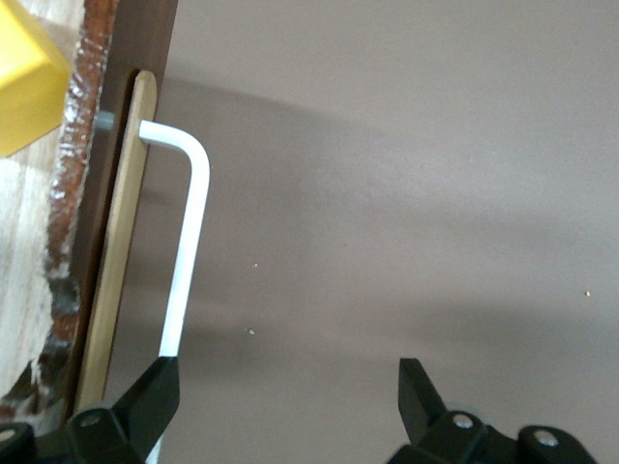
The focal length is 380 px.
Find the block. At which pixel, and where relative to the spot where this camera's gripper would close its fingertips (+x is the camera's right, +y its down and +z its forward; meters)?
(24,87), offset (-0.095, -0.116, -0.029)

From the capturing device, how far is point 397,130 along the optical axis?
12.70 inches

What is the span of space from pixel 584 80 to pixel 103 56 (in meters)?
0.409

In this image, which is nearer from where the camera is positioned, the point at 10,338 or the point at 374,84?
the point at 10,338

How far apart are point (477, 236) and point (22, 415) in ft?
1.082

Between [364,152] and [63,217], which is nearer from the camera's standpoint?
[63,217]

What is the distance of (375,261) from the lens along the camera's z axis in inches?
12.68

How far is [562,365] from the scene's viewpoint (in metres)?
0.353

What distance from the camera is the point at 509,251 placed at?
0.342m

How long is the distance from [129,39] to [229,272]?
198mm

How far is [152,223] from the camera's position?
11.56 inches

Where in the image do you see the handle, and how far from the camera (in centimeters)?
(189, 242), 15.7 centimeters

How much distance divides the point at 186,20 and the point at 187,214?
21.6 centimetres

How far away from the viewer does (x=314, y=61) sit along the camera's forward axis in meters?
0.310

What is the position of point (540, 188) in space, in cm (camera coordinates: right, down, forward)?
(21.1, -4.4, 34.6)

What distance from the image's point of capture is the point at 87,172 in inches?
4.57

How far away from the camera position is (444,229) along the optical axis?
1.087 ft

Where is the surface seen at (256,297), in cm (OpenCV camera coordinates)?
(-4.6, 5.0, 30.7)

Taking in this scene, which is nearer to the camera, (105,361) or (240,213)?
(105,361)
